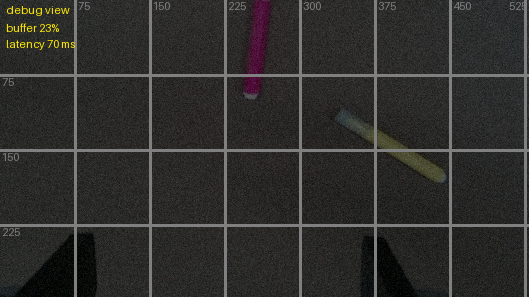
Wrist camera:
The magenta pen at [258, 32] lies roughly 0.296 m from the fingertips.
